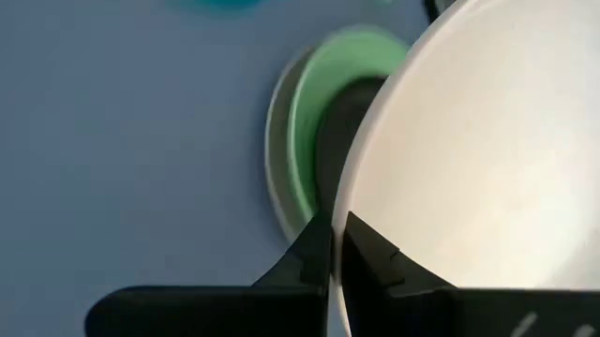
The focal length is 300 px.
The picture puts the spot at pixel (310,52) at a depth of 27.8 cm.
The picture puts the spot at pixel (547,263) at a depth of 15.6 cm.
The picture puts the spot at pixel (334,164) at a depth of 27.9 cm.
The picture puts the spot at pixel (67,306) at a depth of 17.9 cm.
